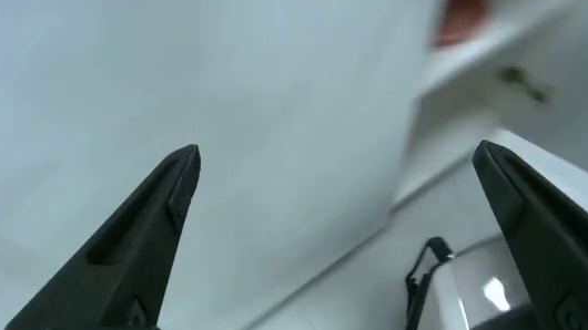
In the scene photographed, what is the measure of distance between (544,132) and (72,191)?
80.5 cm

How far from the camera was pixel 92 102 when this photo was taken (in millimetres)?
188

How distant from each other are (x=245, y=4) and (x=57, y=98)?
10.3 cm

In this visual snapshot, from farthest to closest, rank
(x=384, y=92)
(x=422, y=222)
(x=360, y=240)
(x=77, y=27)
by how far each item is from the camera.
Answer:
1. (x=422, y=222)
2. (x=360, y=240)
3. (x=384, y=92)
4. (x=77, y=27)

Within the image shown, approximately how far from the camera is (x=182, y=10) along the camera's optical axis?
0.602 ft

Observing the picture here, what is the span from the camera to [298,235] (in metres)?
0.439

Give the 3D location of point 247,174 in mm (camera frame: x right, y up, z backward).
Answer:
(-37, -8, -301)

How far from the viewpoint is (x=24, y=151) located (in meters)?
0.184

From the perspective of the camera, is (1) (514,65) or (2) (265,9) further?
(1) (514,65)

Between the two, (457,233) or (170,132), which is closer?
(170,132)

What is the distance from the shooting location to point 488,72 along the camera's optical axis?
0.730m

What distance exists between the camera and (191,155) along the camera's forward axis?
0.125m

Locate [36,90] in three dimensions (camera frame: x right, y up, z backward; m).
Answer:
(-0.113, 0.033, -0.169)

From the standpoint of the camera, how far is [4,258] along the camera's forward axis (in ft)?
0.719

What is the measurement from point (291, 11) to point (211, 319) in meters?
0.379

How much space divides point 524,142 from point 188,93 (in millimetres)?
824

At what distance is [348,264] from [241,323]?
27.4 cm

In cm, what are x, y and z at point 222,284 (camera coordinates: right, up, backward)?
(-7.8, -13.2, -40.4)

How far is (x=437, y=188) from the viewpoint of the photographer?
2.647 ft

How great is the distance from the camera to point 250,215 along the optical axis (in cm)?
34.5

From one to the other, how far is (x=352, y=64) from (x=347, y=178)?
0.538 ft

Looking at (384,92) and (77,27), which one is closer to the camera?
(77,27)

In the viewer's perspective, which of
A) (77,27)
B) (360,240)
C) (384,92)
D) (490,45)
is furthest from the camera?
(360,240)
